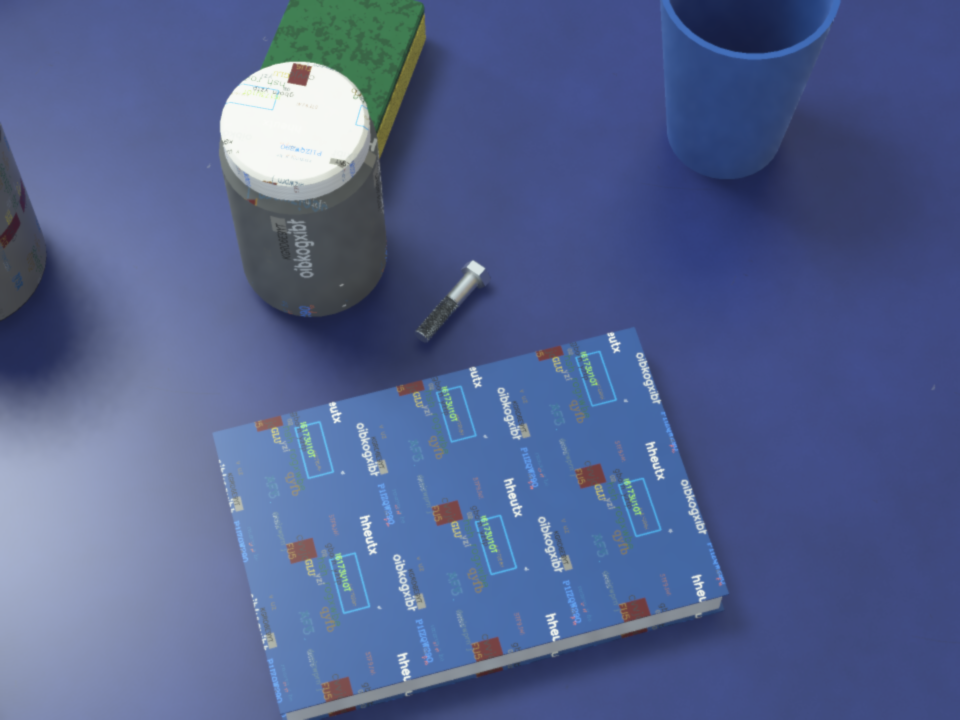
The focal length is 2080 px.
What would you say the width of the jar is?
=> My estimate is 0.066 meters.
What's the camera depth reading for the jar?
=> Its depth is about 0.860 meters.
